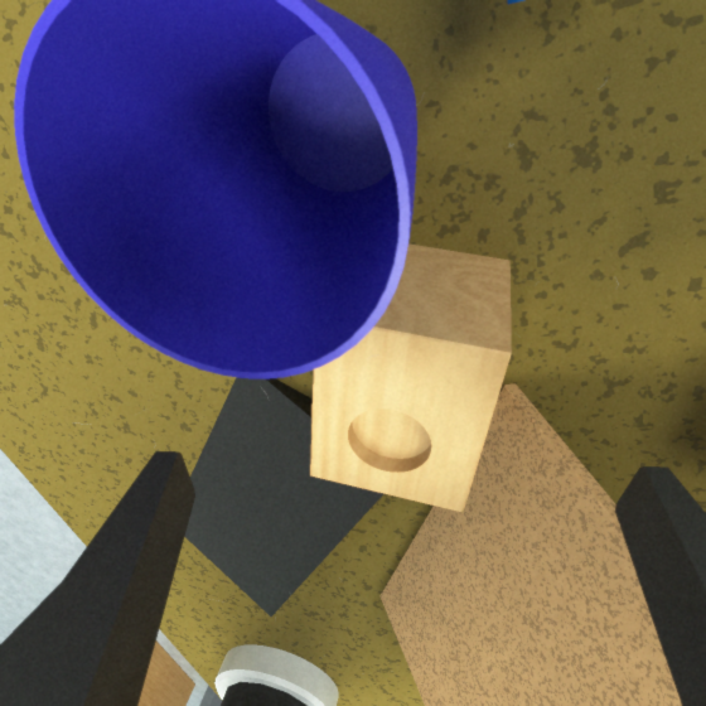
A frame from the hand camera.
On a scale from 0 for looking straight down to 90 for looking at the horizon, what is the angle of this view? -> Approximately 37°.
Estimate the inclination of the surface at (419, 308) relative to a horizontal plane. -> Approximately 90°.
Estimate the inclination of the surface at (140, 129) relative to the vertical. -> Approximately 7°.
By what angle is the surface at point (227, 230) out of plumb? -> Approximately 8°.
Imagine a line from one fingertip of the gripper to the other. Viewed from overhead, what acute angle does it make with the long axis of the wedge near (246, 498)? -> Approximately 64°.
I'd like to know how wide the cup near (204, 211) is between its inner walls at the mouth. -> Approximately 6.5 cm.
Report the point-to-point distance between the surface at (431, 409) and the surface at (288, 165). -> Approximately 8.8 cm.
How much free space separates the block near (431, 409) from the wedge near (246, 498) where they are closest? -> Approximately 2.2 cm.
